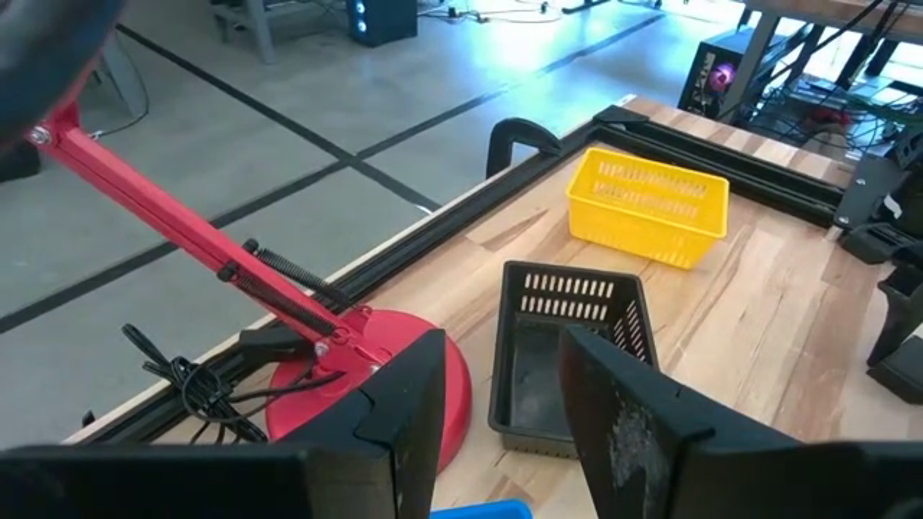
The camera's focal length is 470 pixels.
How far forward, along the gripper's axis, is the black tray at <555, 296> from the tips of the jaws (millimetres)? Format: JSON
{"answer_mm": 273}

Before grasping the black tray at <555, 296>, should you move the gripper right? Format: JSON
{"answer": true}

